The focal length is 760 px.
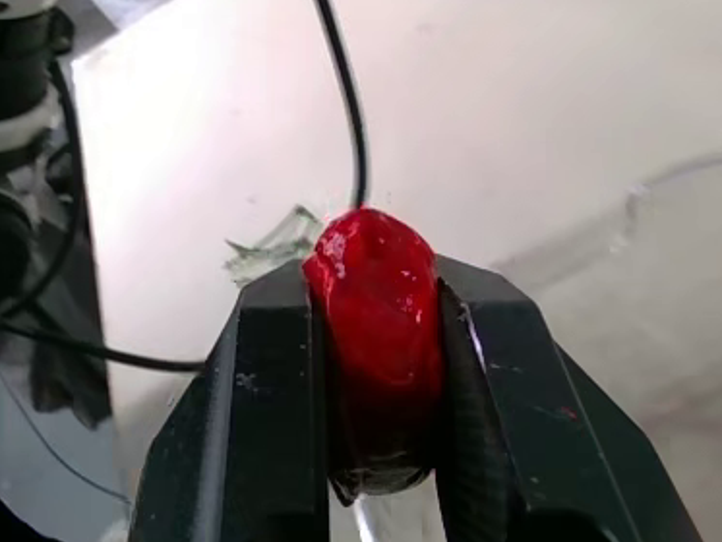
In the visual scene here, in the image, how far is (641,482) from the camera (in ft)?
0.21

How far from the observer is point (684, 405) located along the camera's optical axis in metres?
0.25

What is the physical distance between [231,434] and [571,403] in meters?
0.03

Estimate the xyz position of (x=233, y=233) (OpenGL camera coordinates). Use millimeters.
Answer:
(-72, 21, -418)

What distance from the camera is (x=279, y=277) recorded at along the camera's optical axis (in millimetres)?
84

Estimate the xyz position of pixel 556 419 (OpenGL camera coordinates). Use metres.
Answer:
(0.016, -0.012, -0.065)

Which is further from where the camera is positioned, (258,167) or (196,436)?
(258,167)

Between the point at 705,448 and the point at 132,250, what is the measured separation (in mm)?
329

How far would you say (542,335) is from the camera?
0.239ft

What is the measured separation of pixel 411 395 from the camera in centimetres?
7.6

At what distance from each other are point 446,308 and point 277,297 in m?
0.02

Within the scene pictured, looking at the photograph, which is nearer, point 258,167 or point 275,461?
point 275,461

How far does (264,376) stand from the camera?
0.07m

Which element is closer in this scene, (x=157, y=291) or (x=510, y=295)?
(x=510, y=295)

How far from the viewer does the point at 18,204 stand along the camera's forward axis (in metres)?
0.27

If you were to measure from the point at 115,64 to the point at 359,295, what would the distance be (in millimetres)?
648

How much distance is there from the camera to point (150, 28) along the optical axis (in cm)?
68.4
